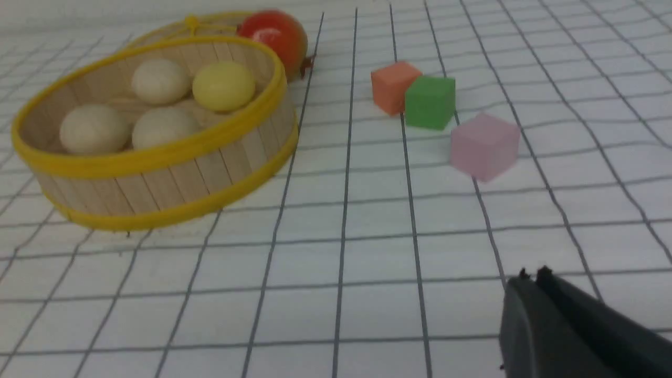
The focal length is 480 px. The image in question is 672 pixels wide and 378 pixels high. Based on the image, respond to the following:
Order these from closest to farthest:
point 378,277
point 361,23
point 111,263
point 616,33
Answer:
point 378,277
point 111,263
point 616,33
point 361,23

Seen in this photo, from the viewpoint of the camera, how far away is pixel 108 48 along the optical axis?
2.313ft

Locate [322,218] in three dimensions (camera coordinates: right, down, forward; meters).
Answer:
(-0.017, 0.015, 0.344)

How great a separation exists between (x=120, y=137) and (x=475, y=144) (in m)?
0.278

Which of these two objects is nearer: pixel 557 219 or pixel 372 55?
pixel 557 219

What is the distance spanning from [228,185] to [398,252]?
14.2 centimetres

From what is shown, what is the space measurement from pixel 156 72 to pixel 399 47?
269 millimetres

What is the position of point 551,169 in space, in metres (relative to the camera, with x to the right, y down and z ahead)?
(0.150, -0.021, 0.350)

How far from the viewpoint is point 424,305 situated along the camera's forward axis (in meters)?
0.273

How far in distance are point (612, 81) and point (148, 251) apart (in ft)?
1.384

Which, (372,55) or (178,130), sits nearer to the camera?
(178,130)

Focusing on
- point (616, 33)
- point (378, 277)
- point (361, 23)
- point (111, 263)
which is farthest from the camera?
point (361, 23)

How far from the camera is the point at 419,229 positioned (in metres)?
0.321

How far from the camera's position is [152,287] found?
0.319 meters

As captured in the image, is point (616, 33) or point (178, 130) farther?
point (616, 33)

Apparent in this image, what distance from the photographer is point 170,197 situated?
0.341m

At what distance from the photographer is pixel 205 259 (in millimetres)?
332

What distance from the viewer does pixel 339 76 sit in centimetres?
51.9

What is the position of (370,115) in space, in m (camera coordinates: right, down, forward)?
(0.023, -0.077, 0.446)

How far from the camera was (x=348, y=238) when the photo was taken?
0.325 m

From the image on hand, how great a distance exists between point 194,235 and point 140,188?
5.0 cm

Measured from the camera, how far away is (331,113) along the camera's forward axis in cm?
46.0

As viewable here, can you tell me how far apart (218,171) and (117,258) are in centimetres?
9.7
